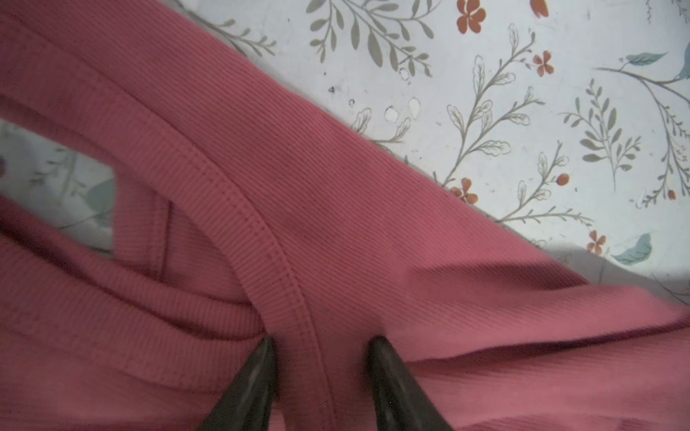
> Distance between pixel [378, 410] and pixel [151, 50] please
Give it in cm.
14.3 centimetres
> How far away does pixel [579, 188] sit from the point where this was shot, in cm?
12.7 centimetres
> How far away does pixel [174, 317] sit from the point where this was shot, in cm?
9.3 centimetres
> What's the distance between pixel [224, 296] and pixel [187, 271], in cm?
1.7 centimetres
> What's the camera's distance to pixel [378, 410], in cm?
8.3 centimetres
